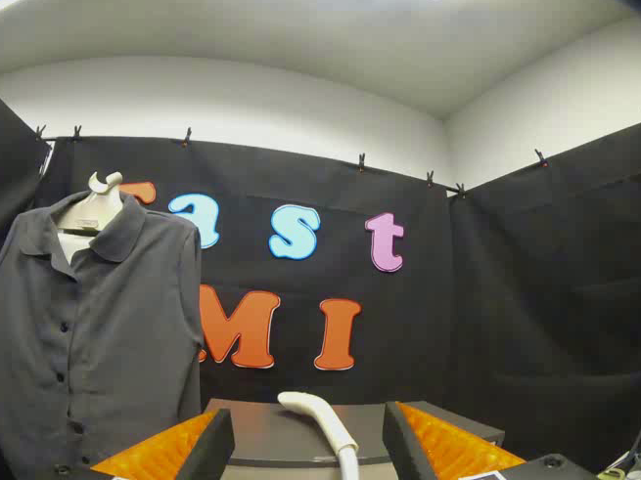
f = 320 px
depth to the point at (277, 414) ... 22.8 in
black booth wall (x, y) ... (556, 288)
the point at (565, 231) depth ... 42.2 in
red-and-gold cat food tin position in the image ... not in view
